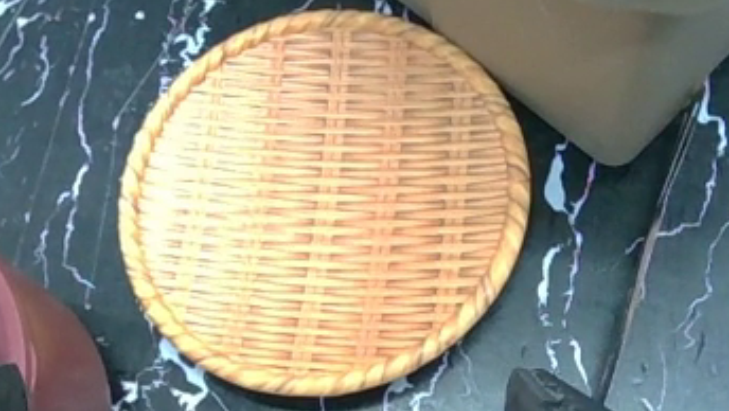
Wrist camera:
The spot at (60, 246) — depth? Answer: 42.9 centimetres
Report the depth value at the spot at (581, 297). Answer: 38.6 centimetres
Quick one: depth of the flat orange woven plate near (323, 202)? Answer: 40.9 centimetres
